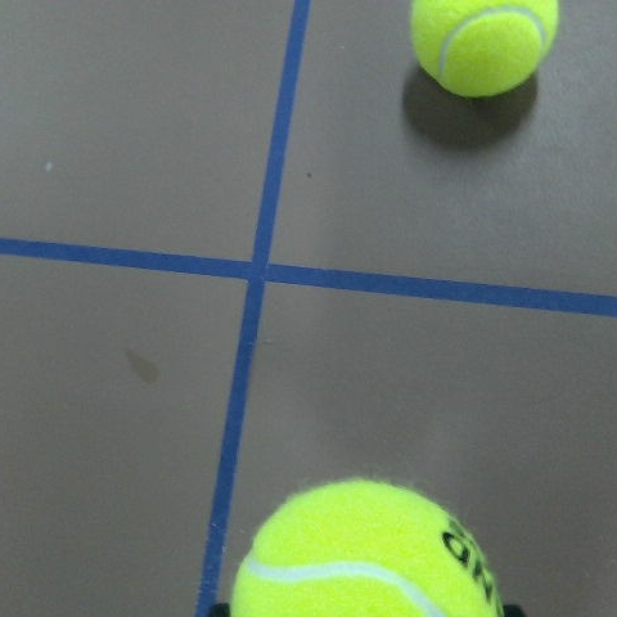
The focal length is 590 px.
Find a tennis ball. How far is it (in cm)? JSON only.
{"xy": [423, 572], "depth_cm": 13.4}
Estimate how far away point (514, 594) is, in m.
0.30
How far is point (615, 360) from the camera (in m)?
0.31
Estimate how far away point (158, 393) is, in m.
0.37
